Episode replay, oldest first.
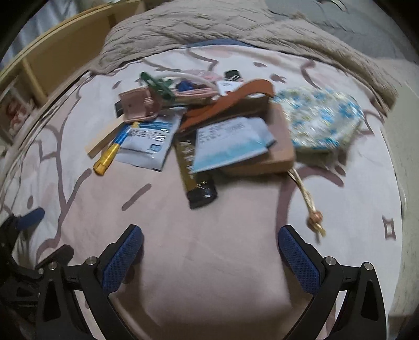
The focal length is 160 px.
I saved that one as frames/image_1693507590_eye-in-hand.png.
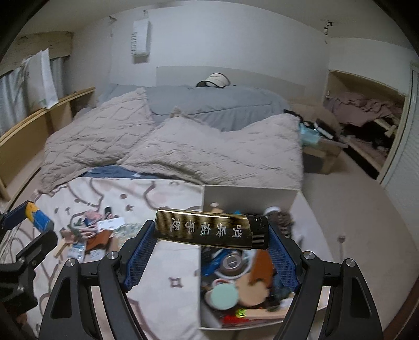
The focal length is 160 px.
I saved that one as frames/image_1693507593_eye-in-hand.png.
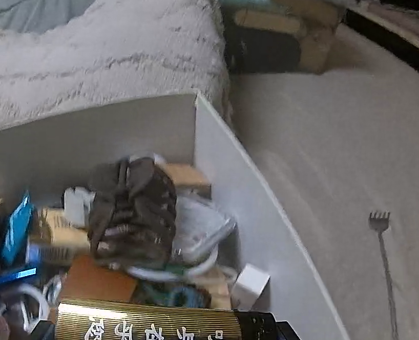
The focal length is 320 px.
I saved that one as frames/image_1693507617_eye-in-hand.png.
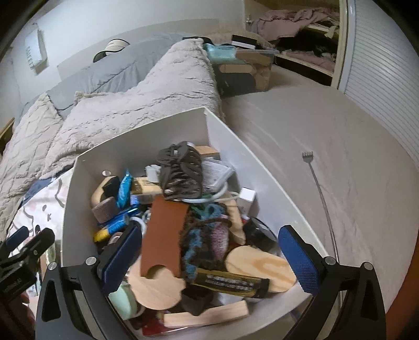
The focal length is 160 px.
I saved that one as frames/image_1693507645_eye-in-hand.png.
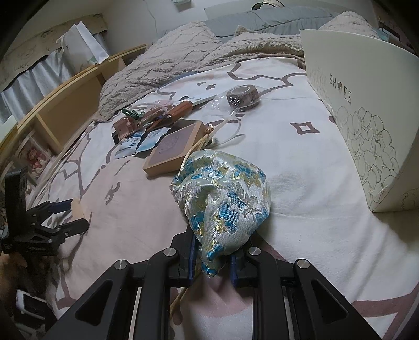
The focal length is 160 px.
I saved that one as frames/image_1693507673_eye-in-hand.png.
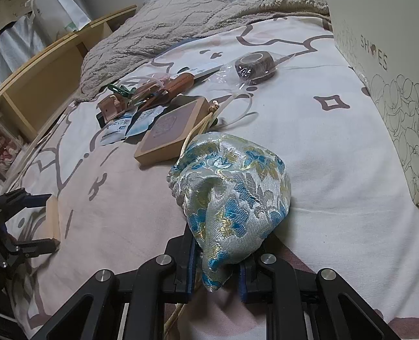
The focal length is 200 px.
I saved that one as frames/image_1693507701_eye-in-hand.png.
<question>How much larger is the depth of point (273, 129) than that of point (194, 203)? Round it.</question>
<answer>7 cm.</answer>
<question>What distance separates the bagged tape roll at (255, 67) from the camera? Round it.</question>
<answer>20 cm.</answer>
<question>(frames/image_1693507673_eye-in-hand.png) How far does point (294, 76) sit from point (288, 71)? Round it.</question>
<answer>3 cm.</answer>
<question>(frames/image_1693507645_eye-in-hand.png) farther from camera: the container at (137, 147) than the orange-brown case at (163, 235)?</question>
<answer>Yes.</answer>
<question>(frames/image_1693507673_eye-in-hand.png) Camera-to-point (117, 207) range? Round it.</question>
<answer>17 cm.</answer>
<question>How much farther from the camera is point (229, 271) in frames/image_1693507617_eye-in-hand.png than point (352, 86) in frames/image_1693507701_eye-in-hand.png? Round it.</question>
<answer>8 cm.</answer>
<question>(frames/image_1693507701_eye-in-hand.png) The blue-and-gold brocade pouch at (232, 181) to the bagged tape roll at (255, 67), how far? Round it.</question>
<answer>17 cm.</answer>
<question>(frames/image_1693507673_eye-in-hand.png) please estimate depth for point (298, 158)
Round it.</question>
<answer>13 cm.</answer>
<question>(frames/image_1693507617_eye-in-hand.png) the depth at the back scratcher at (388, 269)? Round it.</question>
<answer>30 cm.</answer>
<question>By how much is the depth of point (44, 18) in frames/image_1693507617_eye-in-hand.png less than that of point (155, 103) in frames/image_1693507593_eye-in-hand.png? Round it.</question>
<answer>16 cm.</answer>
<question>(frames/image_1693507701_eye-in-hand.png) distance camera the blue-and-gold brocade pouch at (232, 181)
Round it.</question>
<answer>8 cm.</answer>
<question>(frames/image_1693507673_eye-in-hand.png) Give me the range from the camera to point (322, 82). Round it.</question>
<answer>16 cm.</answer>
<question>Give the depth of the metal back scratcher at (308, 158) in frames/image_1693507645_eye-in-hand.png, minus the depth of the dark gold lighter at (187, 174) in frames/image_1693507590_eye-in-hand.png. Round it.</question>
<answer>20 cm.</answer>
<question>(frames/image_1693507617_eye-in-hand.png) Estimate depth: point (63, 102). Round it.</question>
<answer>32 cm.</answer>
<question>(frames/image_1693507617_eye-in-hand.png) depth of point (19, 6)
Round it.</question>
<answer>58 cm.</answer>
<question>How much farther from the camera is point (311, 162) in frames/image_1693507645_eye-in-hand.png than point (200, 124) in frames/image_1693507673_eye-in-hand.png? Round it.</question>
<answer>15 cm.</answer>
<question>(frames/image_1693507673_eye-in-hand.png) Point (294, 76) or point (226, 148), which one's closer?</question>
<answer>Point (226, 148).</answer>
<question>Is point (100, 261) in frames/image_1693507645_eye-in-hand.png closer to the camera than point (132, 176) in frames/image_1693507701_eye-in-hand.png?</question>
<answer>Yes.</answer>
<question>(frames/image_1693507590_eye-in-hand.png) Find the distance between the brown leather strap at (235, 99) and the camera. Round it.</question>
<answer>13 cm.</answer>
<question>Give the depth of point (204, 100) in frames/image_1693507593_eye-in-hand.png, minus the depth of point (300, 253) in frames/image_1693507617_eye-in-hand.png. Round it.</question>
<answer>63 cm.</answer>
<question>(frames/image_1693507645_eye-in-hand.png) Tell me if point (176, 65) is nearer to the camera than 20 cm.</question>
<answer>No.</answer>
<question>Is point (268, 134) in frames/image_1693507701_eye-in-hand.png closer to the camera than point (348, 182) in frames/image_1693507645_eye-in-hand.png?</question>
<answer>Yes.</answer>
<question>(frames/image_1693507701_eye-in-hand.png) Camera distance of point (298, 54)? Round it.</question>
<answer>23 cm.</answer>
